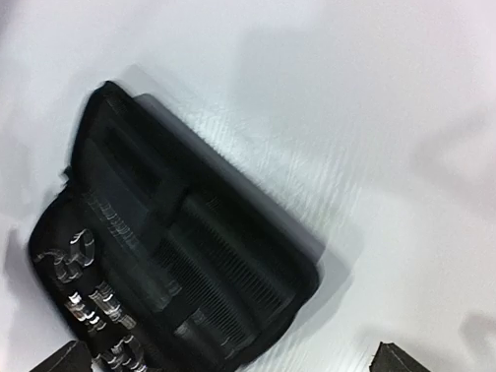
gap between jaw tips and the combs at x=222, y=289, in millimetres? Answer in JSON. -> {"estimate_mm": 111}
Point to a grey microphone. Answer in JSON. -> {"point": null}
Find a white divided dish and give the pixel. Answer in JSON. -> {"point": null}
